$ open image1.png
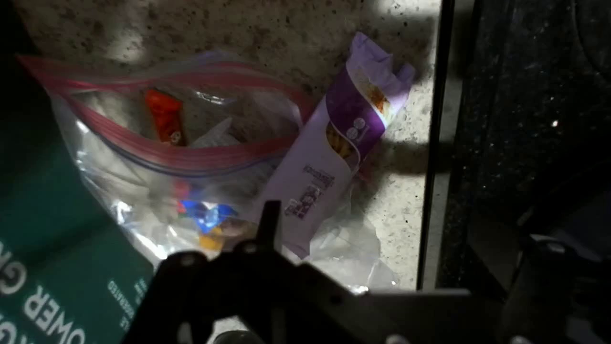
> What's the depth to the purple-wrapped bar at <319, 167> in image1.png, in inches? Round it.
9
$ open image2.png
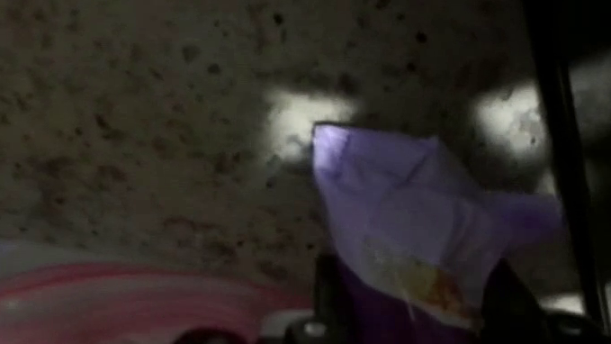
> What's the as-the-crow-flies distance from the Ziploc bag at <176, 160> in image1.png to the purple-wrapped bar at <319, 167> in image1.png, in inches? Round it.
5
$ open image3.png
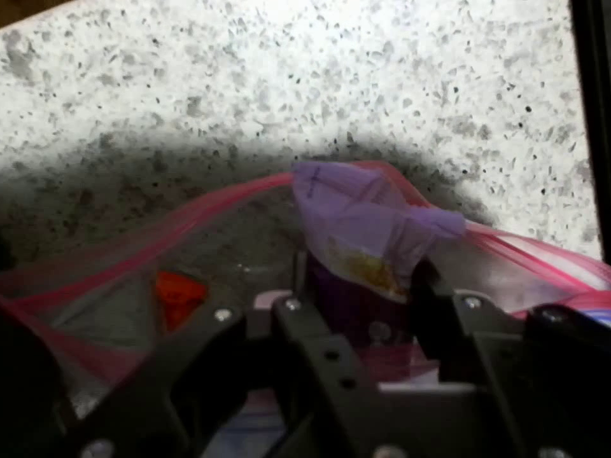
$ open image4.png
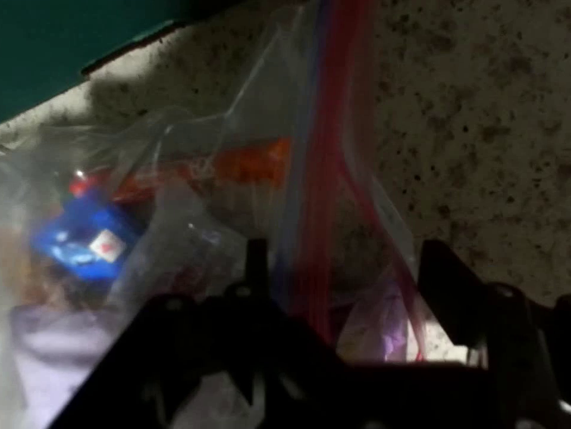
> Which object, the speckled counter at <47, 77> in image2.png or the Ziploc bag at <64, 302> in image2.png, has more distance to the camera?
Ziploc bag
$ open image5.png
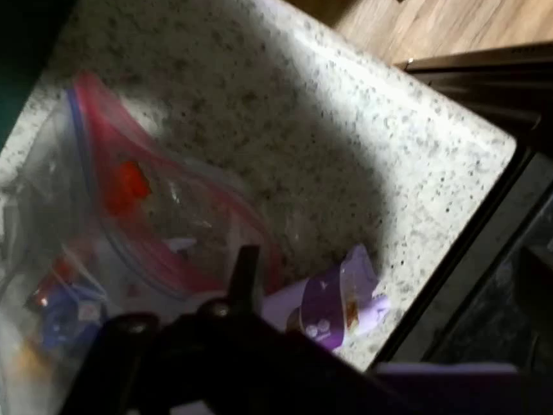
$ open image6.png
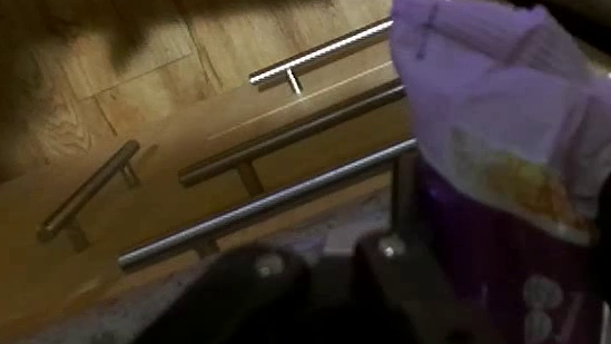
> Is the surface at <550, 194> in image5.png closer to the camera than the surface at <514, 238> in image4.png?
nope
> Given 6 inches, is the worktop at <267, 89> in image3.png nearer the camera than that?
nope
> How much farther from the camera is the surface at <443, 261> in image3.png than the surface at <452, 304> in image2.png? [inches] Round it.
2
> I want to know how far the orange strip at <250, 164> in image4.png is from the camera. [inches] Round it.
8
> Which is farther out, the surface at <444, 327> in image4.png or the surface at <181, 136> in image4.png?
surface at <181, 136> in image4.png
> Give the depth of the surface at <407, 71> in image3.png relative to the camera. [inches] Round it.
8
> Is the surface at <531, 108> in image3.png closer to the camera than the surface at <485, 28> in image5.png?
yep
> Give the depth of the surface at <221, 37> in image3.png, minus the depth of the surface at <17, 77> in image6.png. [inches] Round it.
-38
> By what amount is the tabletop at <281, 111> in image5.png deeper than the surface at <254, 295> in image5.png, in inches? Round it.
6
